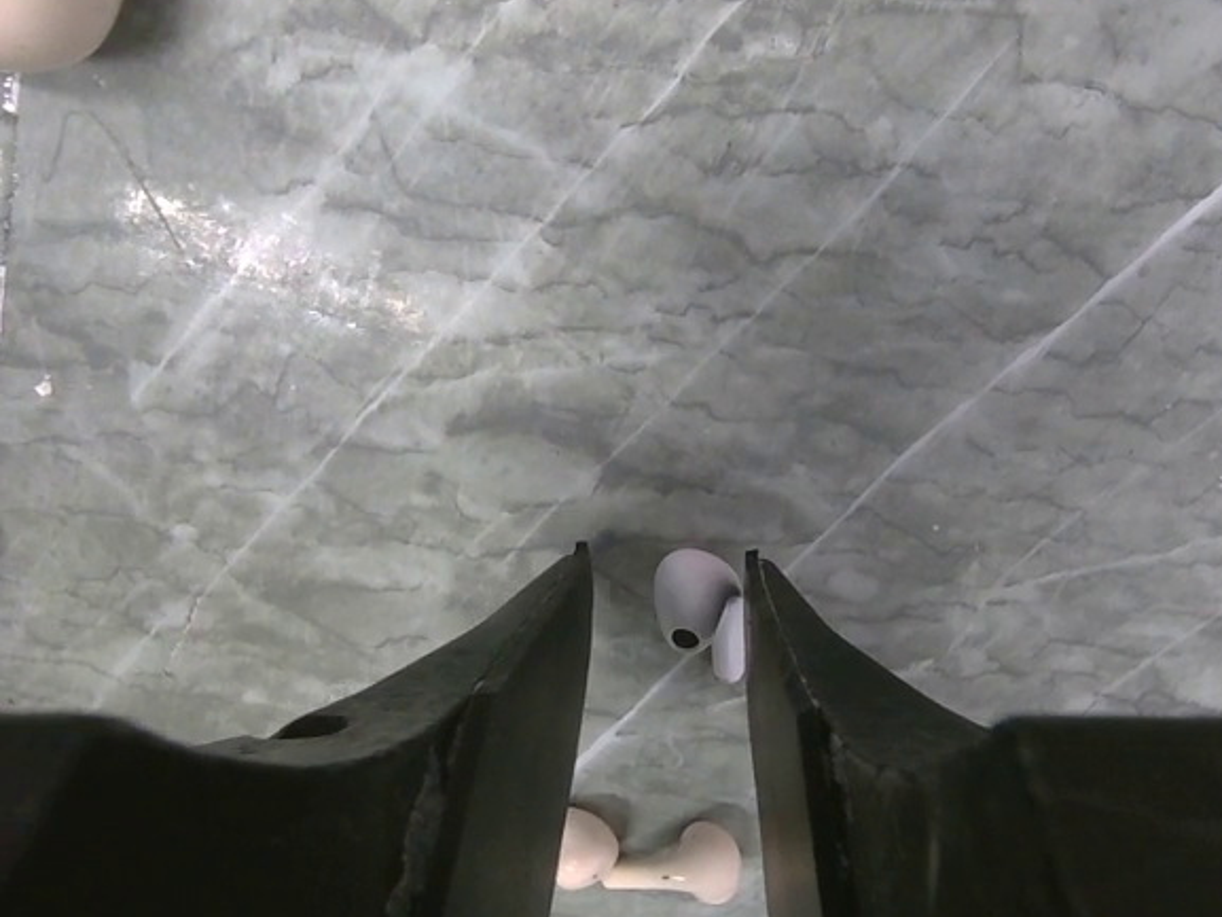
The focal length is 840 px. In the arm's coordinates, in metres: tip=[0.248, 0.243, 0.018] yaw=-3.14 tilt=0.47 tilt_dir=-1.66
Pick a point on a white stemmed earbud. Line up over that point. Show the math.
White stemmed earbud: pixel (699, 596)
Where the gripper would land: (663, 557)
Error right in the picture ≈ 0.007 m
Error up in the picture ≈ -0.006 m
Picture right, in the arm's axes = (cos(yaw), sin(yaw)) = (cos(-3.14), sin(-3.14)) = (-1.000, -0.002)
Picture up, in the arm's axes = (-sin(yaw), cos(yaw)) = (0.002, -1.000)
Move = error right × picture right + error up × picture up = 0.007 × (-1.000, -0.002) + (-0.006) × (0.002, -1.000) = (-0.007, 0.006) m
Goal = tip + move = (0.248, 0.243) + (-0.007, 0.006) = (0.241, 0.249) m
Length of the move = √((-0.007)² + 0.006²) = 0.009 m
Lined up before moving (within 0.02 m)? 0.009 < 0.02, so yes
